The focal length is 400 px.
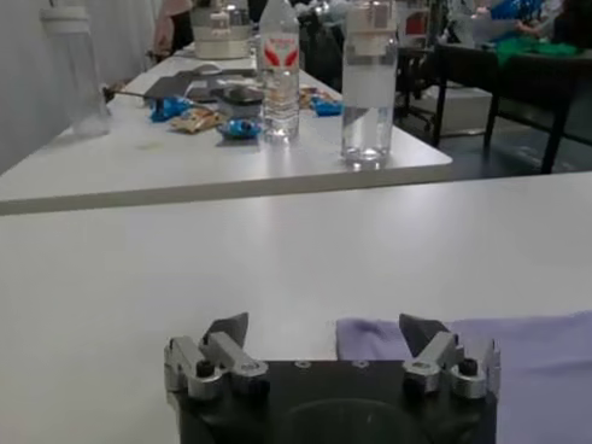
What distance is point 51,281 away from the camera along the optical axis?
30.4 centimetres

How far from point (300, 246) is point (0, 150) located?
6.419ft

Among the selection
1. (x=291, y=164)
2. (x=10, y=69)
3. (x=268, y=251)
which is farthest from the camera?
(x=10, y=69)

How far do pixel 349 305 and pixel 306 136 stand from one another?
416 millimetres

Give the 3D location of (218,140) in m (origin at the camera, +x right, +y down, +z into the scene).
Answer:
(-0.124, -0.130, 0.643)

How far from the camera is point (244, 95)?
759 millimetres

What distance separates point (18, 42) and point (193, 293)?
2307 millimetres

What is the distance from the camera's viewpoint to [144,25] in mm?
4601

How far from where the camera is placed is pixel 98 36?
10.058 ft

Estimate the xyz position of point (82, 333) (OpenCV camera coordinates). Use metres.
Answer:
(-0.137, 0.071, 0.253)

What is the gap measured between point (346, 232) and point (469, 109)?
4318 millimetres

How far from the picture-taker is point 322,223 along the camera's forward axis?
0.379 metres

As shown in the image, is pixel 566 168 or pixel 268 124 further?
pixel 566 168

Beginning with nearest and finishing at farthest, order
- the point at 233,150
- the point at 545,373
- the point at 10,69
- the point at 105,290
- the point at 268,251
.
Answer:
the point at 545,373
the point at 105,290
the point at 268,251
the point at 233,150
the point at 10,69

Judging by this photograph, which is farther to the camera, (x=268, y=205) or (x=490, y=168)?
(x=490, y=168)

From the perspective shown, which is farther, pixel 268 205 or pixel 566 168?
pixel 566 168

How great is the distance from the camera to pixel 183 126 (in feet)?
2.259

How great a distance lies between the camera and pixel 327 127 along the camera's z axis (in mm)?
696

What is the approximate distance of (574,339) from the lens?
0.778 ft

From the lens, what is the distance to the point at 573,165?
2.695m

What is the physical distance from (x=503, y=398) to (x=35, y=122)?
243.8 centimetres

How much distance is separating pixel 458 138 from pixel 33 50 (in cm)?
307.2

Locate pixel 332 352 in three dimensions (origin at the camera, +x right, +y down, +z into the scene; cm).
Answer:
(2.2, 7.8, 23.6)
